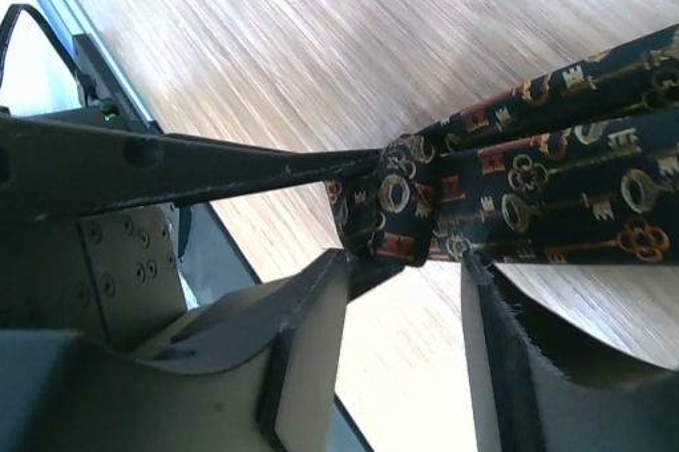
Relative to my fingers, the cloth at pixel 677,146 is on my right.
